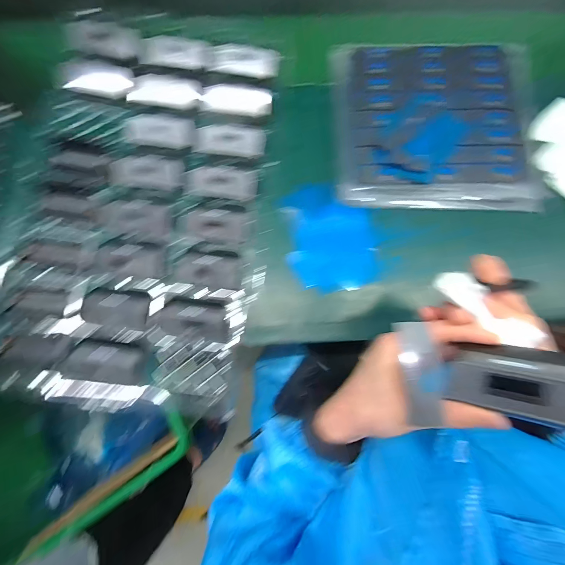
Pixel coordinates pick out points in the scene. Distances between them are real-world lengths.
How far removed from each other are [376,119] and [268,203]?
190 millimetres

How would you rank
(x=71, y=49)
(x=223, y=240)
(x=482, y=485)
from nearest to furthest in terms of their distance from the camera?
(x=482, y=485) → (x=223, y=240) → (x=71, y=49)

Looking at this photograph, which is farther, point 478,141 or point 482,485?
point 478,141

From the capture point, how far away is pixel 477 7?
663mm

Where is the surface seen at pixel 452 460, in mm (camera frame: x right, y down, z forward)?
(123, 129, 191)

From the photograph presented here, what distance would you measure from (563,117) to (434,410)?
48.7cm

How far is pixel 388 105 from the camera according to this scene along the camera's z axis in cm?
36.5

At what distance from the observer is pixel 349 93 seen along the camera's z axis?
1.238 ft

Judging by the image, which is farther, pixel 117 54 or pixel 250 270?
pixel 117 54

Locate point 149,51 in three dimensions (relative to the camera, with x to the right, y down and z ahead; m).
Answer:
(-0.178, -0.309, 0.366)

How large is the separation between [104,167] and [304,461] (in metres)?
0.396

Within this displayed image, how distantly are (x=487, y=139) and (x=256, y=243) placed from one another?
0.330m

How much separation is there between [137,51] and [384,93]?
0.335 m

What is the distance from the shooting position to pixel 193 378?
31.1 centimetres

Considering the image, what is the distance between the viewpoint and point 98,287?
1.050ft

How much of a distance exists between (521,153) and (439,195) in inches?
5.15

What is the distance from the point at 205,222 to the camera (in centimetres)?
32.6

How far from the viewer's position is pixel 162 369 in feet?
1.023

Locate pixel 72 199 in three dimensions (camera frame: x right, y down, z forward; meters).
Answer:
(-0.258, -0.102, 0.336)

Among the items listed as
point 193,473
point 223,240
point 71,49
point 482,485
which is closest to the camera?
point 482,485

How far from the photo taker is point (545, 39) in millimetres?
469

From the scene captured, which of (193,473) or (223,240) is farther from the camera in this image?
(193,473)

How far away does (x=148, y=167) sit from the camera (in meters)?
0.337
